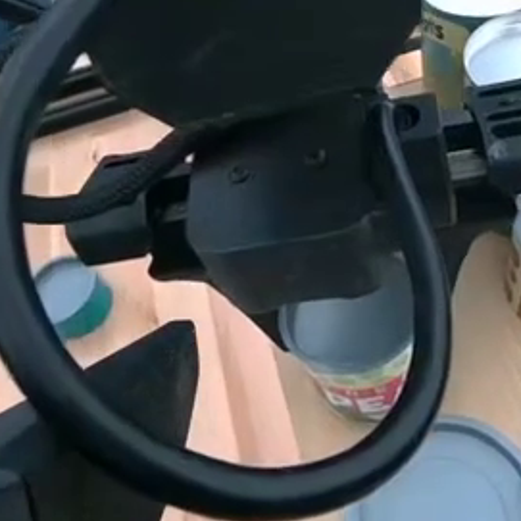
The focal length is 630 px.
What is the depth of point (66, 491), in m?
0.07
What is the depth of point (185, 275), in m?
0.23
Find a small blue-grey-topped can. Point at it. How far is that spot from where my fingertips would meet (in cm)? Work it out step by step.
Where the fingertips would meet: at (400, 344), depth: about 10.9 cm
Small blue-grey-topped can: at (72, 291), depth: about 51.6 cm
Forward = object depth - fingertip depth = 51.6 - 10.9 = 40.7 cm
Right of the fingertips: about -23.2 cm
Down from the fingertips: about 2.5 cm
Distance = sqrt(forward^2 + right^2 + down^2) = sqrt(40.7^2 + (-23.2)^2 + 2.5^2) = 46.9 cm
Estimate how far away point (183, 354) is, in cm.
9.7
